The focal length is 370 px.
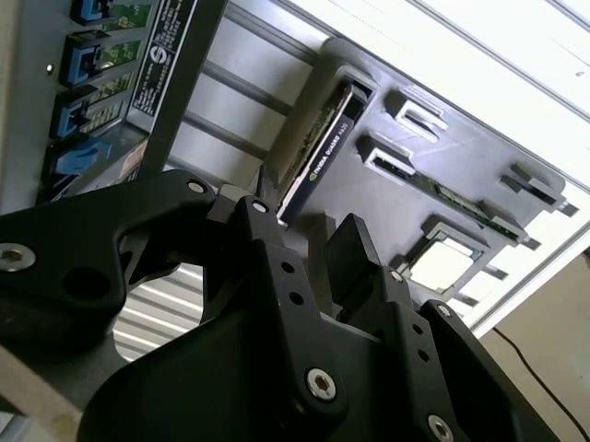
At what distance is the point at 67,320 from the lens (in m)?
0.06

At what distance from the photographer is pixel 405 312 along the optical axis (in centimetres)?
10.0

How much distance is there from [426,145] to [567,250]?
0.573 ft

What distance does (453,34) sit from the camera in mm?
235

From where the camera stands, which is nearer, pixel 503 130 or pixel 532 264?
pixel 503 130

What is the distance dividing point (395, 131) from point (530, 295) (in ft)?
0.79

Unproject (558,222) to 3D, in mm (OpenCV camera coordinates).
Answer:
(223, 2, 305)

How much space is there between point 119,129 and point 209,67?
73mm

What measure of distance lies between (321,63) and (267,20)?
0.143ft

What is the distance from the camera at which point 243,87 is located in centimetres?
25.5

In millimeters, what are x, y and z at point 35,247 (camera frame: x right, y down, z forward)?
(-47, 5, 66)

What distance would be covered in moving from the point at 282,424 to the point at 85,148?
0.422ft

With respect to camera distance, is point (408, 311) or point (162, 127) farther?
point (162, 127)

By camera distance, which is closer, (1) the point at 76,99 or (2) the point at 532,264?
(1) the point at 76,99

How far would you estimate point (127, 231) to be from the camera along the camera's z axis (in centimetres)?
8.2

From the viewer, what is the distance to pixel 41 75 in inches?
4.06

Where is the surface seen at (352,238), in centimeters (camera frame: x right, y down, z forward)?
(2.3, 0.7, 14.5)

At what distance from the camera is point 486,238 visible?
306 millimetres

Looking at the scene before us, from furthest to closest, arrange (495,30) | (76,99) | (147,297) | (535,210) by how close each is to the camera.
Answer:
(147,297)
(535,210)
(495,30)
(76,99)

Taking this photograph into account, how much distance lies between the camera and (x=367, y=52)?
0.24 m

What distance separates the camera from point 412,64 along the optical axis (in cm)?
24.4

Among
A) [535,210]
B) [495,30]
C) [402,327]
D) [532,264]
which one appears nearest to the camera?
[402,327]

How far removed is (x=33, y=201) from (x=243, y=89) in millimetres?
161
